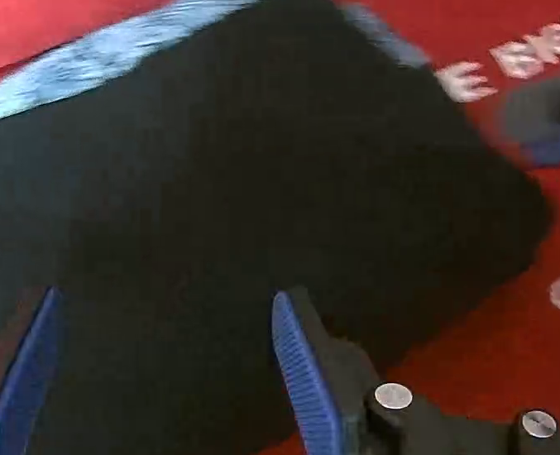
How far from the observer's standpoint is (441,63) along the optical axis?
30.3 cm

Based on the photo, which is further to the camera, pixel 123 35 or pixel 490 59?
pixel 490 59

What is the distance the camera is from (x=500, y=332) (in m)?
0.245

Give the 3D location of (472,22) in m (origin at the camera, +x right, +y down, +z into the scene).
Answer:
(0.141, -0.135, 0.318)

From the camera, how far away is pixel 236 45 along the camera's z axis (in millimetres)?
224

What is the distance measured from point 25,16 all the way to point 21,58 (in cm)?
2.9

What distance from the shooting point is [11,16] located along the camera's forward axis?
245 millimetres

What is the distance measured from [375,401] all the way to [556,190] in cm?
24.4

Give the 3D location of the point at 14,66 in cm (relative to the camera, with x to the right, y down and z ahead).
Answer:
(-16.3, -9.9, 27.4)

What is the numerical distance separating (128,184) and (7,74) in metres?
0.145

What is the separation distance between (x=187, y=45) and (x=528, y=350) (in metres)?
0.232

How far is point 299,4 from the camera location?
0.234 metres

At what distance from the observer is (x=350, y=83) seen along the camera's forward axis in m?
0.224

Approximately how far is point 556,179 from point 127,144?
0.798 ft

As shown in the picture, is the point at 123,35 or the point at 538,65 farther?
the point at 538,65

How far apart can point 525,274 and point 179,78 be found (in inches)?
8.18

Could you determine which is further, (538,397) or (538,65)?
(538,65)

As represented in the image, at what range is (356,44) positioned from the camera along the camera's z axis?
0.231 meters

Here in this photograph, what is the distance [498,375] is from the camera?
0.237 meters

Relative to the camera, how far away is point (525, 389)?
0.767 ft

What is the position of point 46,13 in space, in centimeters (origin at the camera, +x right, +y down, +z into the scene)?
(-13.3, -12.4, 25.4)
